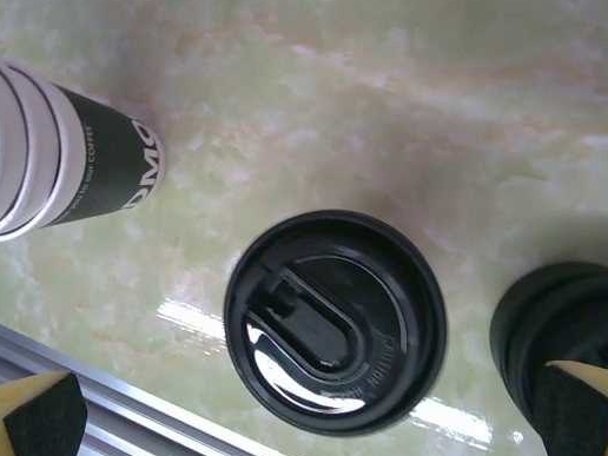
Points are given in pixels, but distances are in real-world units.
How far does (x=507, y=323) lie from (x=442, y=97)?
0.433 ft

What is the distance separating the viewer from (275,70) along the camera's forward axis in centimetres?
29.2

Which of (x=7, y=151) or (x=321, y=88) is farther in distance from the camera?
(x=321, y=88)

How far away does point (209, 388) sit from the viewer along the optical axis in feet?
1.048

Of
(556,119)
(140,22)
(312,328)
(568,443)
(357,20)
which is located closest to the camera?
(568,443)

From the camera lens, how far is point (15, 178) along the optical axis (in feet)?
0.616

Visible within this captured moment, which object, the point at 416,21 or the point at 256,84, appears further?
the point at 256,84

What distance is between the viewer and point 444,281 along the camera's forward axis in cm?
27.6

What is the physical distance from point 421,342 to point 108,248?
250mm

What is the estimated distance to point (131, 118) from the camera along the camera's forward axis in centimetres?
29.3

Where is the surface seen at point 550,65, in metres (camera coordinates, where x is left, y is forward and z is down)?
(-0.138, 0.253, -0.091)

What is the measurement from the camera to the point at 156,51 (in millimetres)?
312

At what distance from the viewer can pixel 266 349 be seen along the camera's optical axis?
0.174 meters

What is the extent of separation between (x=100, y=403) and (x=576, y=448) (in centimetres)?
33.9

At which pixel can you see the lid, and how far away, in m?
[335, 338], 0.167 m

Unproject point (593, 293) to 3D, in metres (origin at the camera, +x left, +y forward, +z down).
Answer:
(-0.131, 0.208, 0.030)

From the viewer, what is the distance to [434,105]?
0.270 m

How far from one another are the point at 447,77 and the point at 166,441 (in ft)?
1.013
